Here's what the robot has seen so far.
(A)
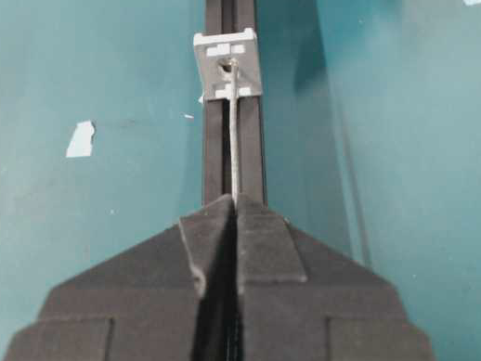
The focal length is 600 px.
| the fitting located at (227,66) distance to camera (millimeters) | 196 |
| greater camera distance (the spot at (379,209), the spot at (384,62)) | spot at (384,62) |
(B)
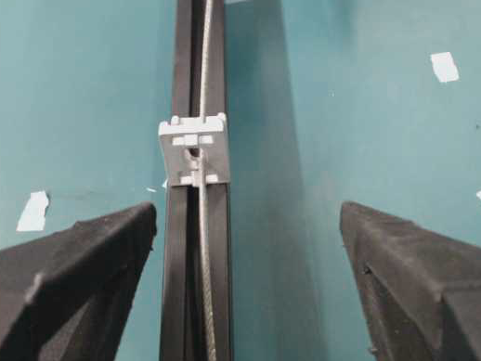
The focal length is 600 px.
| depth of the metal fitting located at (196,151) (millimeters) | 185 |
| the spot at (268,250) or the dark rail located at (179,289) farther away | spot at (268,250) |
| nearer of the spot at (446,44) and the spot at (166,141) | spot at (166,141) |
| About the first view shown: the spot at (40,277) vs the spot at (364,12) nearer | spot at (40,277) |
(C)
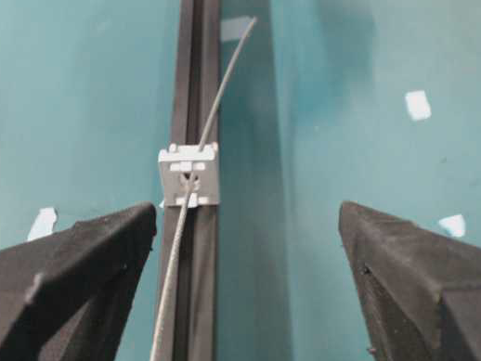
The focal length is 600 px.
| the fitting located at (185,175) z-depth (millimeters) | 209 |
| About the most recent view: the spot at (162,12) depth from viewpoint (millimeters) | 350 |
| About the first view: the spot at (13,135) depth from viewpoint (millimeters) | 260 |
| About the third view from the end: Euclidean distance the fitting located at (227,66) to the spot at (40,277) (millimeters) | 103 |
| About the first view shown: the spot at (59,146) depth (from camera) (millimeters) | 254 |
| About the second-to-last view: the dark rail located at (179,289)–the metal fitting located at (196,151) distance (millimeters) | 42 |
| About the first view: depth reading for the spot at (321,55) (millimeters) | 265 |
